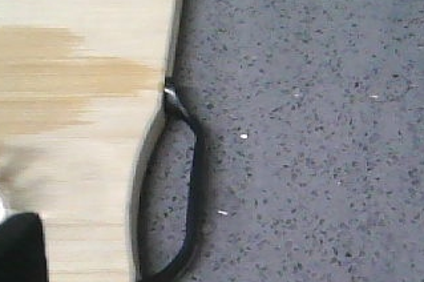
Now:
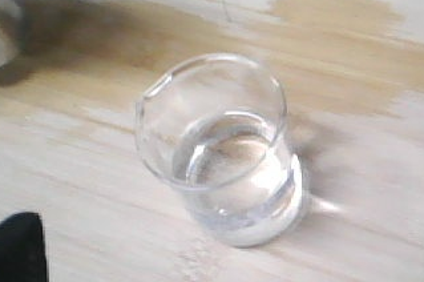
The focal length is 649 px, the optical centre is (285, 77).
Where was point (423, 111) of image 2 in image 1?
[109, 112]
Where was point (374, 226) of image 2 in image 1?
[75, 221]
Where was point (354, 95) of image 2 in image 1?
[45, 113]
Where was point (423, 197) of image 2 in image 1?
[116, 183]
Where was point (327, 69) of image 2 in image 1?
[18, 97]
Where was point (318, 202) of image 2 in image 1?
hidden
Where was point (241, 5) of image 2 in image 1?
out of view
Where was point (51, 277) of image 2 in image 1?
on the gripper
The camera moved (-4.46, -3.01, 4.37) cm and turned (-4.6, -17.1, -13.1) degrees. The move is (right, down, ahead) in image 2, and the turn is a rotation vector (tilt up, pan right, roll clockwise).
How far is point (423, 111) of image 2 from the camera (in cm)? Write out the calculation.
Match in image 1: (109, 112)
Lens distortion: small
Corrected for the turn = (109, 112) rotated by (4.6, 17.1, 13.1) degrees = (308, 42)
Disparity in x = 308 - 423 = -115 px
Pixels from centre = 308 - 285 = 23 px
Depth = (focal length · move right - pixels from centre · move ahead) / disparity = (649 · (-4.46) - 23 · 4.37) / (-115) = (-2894.54 - 100.51) / (-115) = -2995.05 / (-115) = 26.0 cm
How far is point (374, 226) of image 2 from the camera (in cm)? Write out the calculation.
Match in image 1: (75, 221)
Lens distortion: small
Corrected for the turn = (75, 221) rotated by (4.6, 17.1, 13.1) degrees = (256, 135)
Disparity in x = 256 - 374 = -118 px
Pixels from centre = 256 - 285 = -29 px
Depth = (focal length · move right - pixels from centre · move ahead) / disparity = (649 · (-4.46) - (-29) · 4.37) / (-118) = (-2894.54 - (-126.73)) / (-118) = -2767.81 / (-118) = 23.5 cm
